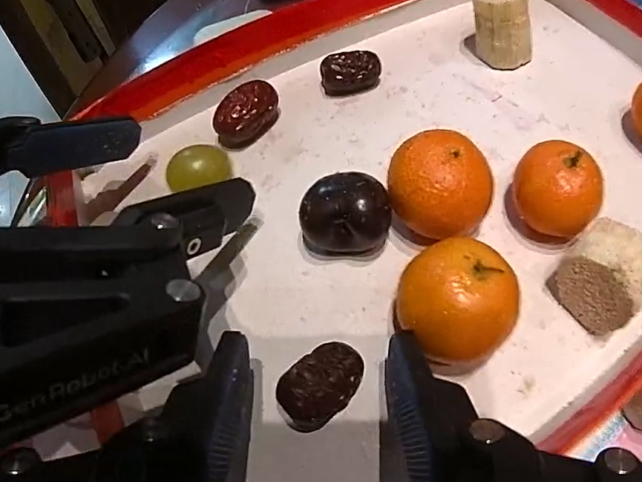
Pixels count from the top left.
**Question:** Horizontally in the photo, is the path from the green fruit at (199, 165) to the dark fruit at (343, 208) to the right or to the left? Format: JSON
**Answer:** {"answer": "right"}

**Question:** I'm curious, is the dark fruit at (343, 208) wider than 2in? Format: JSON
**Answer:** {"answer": false}

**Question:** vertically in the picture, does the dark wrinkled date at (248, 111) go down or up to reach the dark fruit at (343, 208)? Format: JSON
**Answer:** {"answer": "down"}

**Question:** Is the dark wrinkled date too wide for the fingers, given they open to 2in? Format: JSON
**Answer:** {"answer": false}

